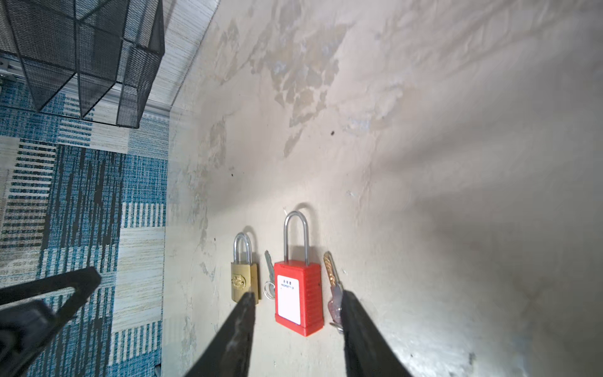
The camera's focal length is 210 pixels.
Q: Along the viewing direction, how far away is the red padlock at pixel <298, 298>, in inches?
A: 6.4
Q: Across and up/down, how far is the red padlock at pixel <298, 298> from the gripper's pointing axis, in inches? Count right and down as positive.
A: (0.1, 2.3)
